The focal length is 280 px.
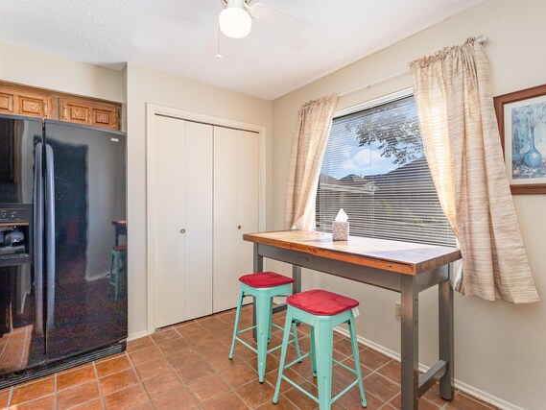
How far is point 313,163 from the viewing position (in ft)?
9.39

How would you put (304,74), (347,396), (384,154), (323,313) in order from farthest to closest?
(304,74) → (384,154) → (347,396) → (323,313)

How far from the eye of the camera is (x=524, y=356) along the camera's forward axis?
63.9 inches

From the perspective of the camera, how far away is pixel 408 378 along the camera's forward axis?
1431 millimetres

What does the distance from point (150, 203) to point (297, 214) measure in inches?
57.6

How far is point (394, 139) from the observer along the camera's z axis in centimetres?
235

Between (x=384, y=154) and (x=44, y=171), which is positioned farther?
(x=384, y=154)

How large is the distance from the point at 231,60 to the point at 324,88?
38.1 inches

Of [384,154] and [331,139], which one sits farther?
[331,139]

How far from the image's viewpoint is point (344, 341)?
100 inches

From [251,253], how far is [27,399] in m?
2.22

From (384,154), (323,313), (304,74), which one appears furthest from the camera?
(304,74)

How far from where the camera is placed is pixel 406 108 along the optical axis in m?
2.27

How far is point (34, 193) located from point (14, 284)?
623 millimetres

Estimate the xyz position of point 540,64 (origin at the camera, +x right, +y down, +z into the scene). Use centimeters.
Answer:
(148, -77, 156)

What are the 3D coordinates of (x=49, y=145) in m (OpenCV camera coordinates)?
(-1.59, -0.42, 2.02)

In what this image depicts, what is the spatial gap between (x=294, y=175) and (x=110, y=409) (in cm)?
239

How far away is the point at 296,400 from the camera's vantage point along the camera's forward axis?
5.84 feet

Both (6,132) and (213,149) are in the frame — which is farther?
(213,149)

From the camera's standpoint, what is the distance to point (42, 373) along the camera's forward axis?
2.06 m

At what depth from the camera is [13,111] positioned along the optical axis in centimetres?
240

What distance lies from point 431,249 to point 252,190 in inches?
86.7

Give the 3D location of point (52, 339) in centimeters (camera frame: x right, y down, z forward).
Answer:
(-158, 96, 204)
